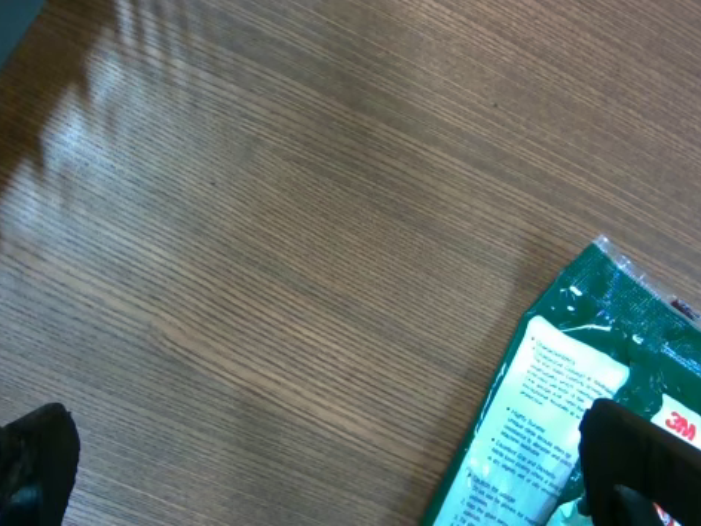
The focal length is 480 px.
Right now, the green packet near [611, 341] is 186 millimeters from the gripper tips.
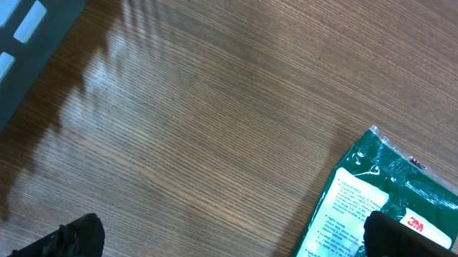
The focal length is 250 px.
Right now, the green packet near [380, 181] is 189 millimeters from the gripper tips.
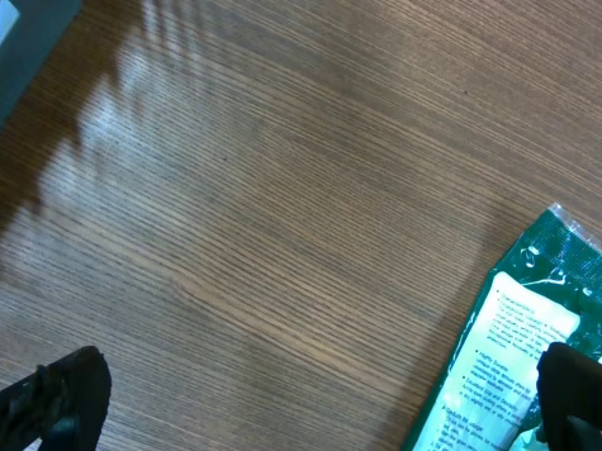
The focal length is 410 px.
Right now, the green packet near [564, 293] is 189 millimeters from the gripper tips.
